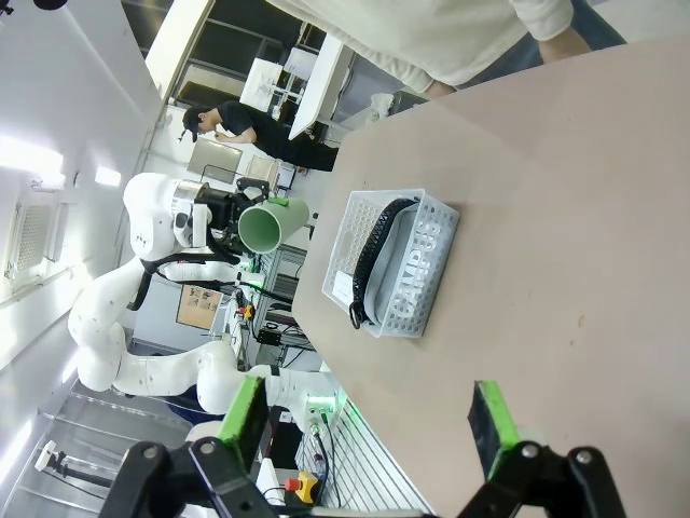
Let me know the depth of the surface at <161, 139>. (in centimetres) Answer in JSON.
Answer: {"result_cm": 555.2}
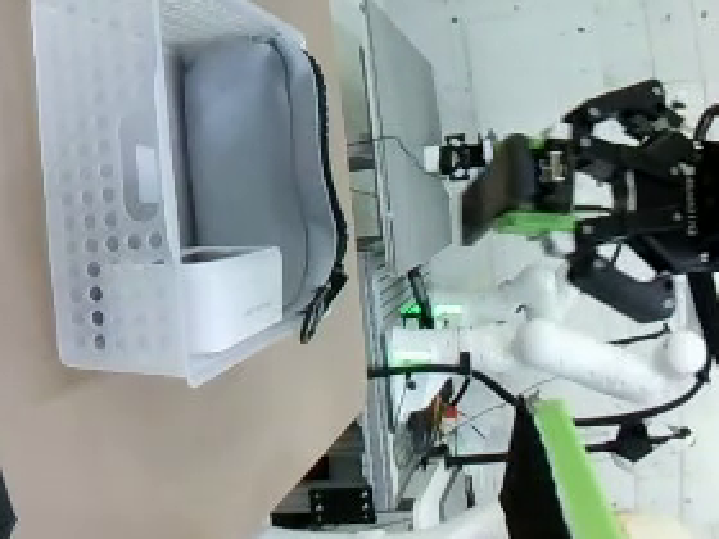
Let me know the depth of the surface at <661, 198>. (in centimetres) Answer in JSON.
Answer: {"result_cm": 49.6}
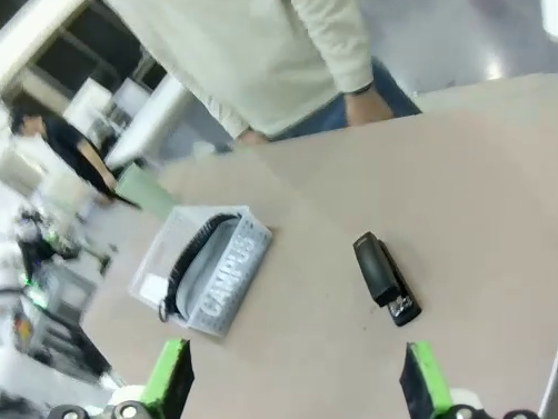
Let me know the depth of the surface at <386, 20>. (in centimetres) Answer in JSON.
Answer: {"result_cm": 254.5}
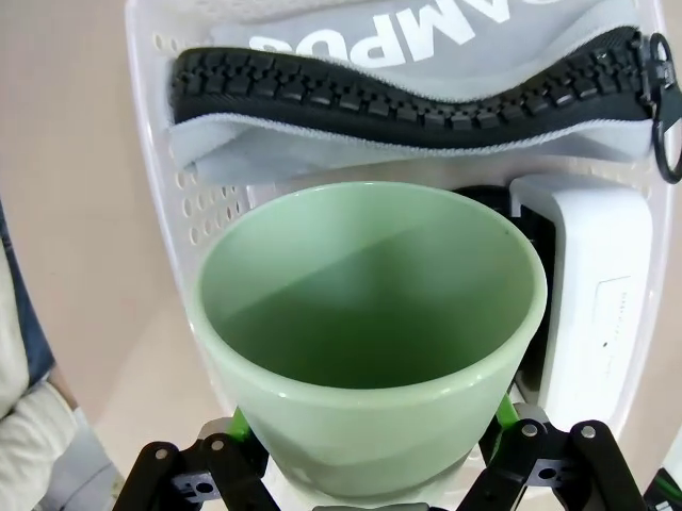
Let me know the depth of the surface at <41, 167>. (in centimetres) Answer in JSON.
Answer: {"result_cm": 21.5}
